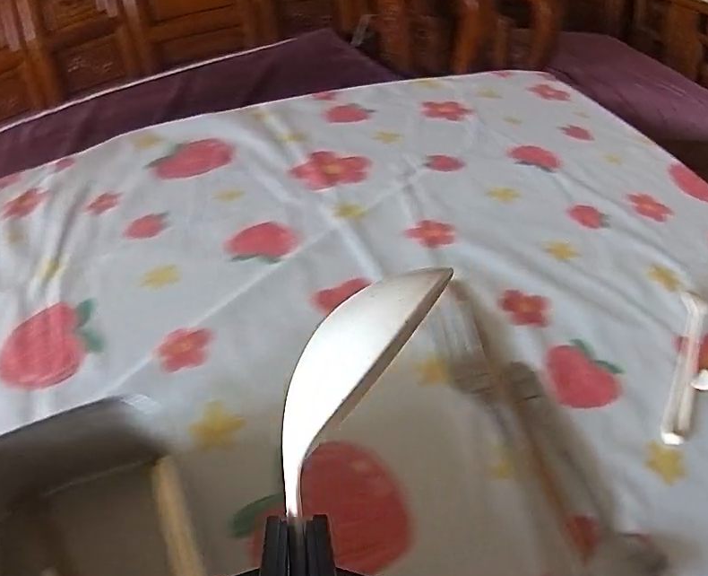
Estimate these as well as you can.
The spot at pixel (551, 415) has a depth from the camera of 29 centimetres.
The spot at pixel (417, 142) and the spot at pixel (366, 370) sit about 43 centimetres from each other.
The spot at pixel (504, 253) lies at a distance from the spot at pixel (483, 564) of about 23 centimetres.
